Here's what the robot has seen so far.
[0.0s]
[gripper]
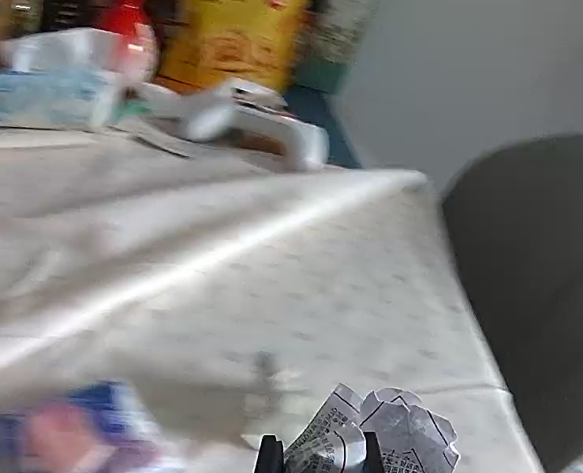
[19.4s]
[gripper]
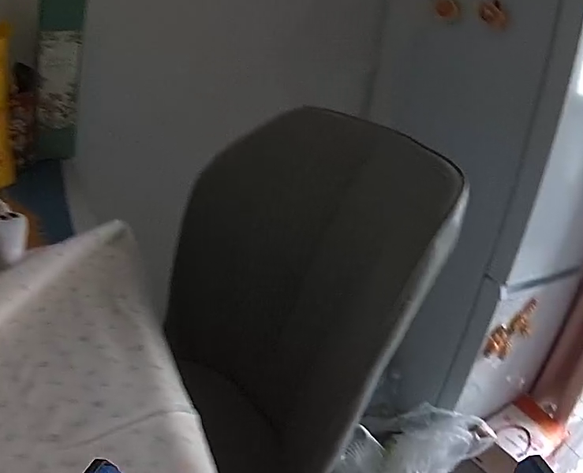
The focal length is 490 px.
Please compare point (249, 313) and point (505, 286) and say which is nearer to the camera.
point (249, 313)

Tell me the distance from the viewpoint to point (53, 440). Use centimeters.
30.0 centimeters

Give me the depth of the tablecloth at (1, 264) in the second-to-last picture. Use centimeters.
27.5 centimeters

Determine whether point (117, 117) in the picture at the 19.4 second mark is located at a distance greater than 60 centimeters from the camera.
yes

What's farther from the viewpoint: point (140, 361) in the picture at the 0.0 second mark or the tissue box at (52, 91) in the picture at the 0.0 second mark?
the tissue box at (52, 91) in the picture at the 0.0 second mark

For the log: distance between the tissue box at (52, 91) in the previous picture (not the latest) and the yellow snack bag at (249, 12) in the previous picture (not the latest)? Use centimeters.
34.5 centimeters

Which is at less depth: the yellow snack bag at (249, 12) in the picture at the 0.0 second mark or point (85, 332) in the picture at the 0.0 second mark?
point (85, 332) in the picture at the 0.0 second mark

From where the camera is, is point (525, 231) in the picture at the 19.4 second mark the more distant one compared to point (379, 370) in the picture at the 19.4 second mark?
yes

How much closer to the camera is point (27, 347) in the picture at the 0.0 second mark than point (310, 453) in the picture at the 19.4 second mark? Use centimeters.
30.1 centimeters

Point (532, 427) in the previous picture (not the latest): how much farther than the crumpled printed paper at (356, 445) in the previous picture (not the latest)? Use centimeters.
38.3 centimeters

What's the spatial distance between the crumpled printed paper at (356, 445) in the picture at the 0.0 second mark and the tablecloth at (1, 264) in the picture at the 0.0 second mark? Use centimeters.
26.4 centimeters

